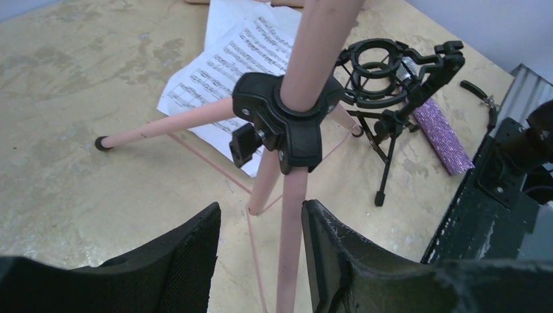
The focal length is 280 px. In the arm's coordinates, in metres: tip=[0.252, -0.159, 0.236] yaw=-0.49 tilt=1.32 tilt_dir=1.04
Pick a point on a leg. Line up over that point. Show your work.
Leg: pixel (152, 130)
Going straight down, the gripper lands at: (239, 263)
Offset right in the picture ≈ -0.095 m
Offset up in the picture ≈ 0.098 m
Picture right, in the arm's axes = (cos(yaw), sin(yaw)) = (cos(-0.49), sin(-0.49)) = (0.882, -0.471)
Picture up, in the arm's axes = (-sin(yaw), cos(yaw)) = (0.471, 0.882)
Move = offset right * picture right + offset up * picture up = -0.095 * (0.882, -0.471) + 0.098 * (0.471, 0.882) = (-0.038, 0.131) m
Target = tip + move = (0.252, -0.159) + (-0.038, 0.131) = (0.214, -0.028) m
Length of the move = sqrt((-0.038)^2 + 0.131^2) = 0.136 m
Lined up before the move (within 0.02 m)? 0.136 >= 0.02, so no
